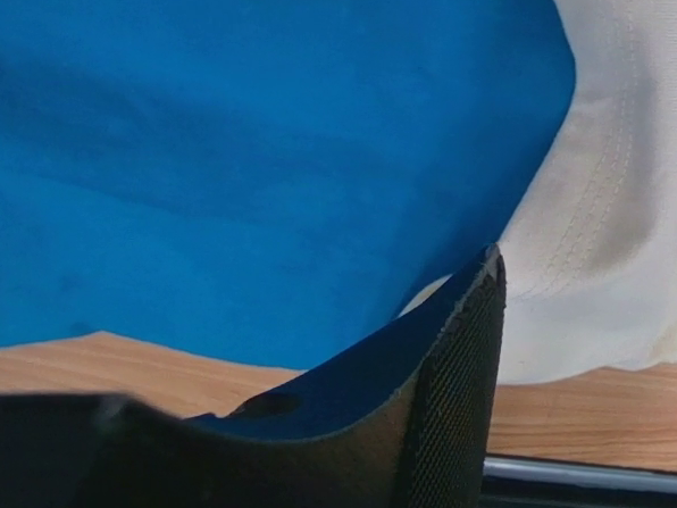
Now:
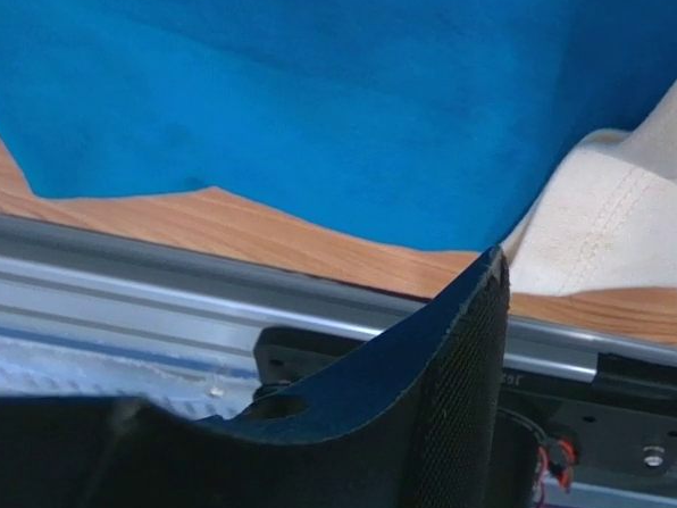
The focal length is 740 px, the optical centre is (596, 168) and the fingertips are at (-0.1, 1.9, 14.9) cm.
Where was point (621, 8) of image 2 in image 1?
[455, 154]
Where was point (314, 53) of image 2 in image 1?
[202, 198]
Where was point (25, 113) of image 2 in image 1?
out of view
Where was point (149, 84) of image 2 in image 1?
[52, 233]
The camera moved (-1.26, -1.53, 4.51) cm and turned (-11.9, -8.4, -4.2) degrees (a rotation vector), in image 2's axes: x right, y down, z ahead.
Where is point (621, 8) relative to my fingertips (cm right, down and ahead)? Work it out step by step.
Match in image 1: (455, 154)
Lens distortion: small
Corrected for the turn = (455, 154) rotated by (11.9, 8.4, 4.2) degrees = (570, -8)
Disparity in x = 570 - 621 = -51 px
Pixels from centre = 570 - 596 = -26 px
Depth = (focal length · move right - pixels from centre · move ahead) / disparity = (740 · (-1.26) - (-26) · 4.51) / (-51) = (-932.4 - (-117.26)) / (-51) = -815.14 / (-51) = 16.0 cm
Right of the camera = (x - centre x) · depth / focal length = (621 - 596) · 16.0 / 740 = 0.5 cm
Down from the camera = (y - centre y) · depth / focal length = (8 - 168) · 16.0 / 740 = -3.5 cm
Offset = (right, down, depth) - fingertips = (0.5, -3.5, 16.0) - (-0.1, 1.9, 14.9) = (0.6, -5.4, 1.1) cm
Between the fingers? no
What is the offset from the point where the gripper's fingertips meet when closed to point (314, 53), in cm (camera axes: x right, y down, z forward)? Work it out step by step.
Match in image 1: (202, 198)
Lens distortion: small
Corrected for the turn = (202, 198) rotated by (11.9, 8.4, 4.2) degrees = (331, 22)
Disparity in y = 22 - 53 = -31 px
Pixels from centre = 22 - 168 = -146 px
Depth = (focal length · move down - pixels from centre · move ahead) / disparity = (740 · (-1.53) - (-146) · 4.51) / (-31) = (-1132.2 - (-658.46)) / (-31) = -473.74 / (-31) = 15.3 cm
Right of the camera = (x - centre x) · depth / focal length = (314 - 596) · 15.3 / 740 = -5.8 cm
Down from the camera = (y - centre y) · depth / focal length = (53 - 168) · 15.3 / 740 = -2.4 cm
Offset = (right, down, depth) - fingertips = (-5.8, -2.4, 15.3) - (-0.1, 1.9, 14.9) = (-5.7, -4.3, 0.4) cm
Between the fingers? no
